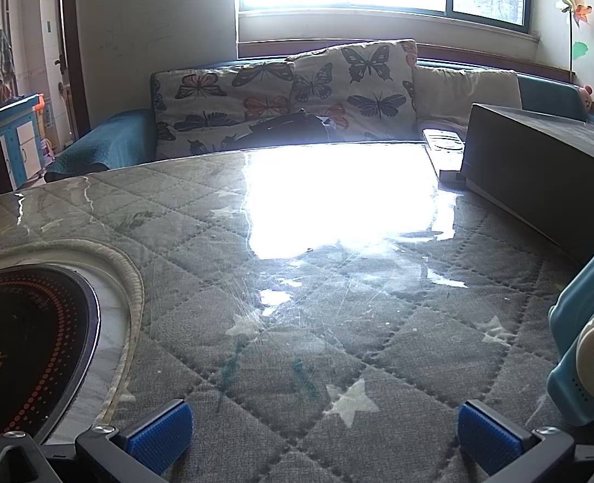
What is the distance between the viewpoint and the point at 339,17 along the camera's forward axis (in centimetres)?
242.8

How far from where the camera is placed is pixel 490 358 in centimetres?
18.6

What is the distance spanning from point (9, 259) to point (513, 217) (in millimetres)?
466

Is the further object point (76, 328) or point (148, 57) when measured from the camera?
point (148, 57)

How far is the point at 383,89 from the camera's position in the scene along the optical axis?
183.0cm

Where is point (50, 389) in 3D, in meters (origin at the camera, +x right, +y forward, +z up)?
(-0.135, 0.182, -0.073)

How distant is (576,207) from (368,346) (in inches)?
7.50

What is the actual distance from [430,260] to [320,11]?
2.63 metres

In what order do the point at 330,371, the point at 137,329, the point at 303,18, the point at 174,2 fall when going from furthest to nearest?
1. the point at 303,18
2. the point at 174,2
3. the point at 137,329
4. the point at 330,371

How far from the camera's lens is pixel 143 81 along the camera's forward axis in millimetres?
1963

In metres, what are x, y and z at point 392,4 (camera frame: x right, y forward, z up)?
(0.646, 2.568, 1.750)

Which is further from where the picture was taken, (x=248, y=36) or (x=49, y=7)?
(x=49, y=7)

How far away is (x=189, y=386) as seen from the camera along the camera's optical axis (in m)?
0.18

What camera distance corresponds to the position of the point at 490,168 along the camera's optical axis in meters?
0.34

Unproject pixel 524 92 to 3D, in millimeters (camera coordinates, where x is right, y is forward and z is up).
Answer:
(1256, 1969, 904)

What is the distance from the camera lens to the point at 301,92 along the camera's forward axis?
1779mm

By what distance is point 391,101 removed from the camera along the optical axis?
1.84 metres

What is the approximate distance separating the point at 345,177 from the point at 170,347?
0.907 ft

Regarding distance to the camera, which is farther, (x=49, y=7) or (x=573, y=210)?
(x=49, y=7)

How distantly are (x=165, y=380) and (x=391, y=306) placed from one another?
5.16 inches

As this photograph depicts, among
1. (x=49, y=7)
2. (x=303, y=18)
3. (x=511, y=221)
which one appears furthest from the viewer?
(x=49, y=7)

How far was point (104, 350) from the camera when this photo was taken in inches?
8.25

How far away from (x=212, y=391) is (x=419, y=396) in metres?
0.10
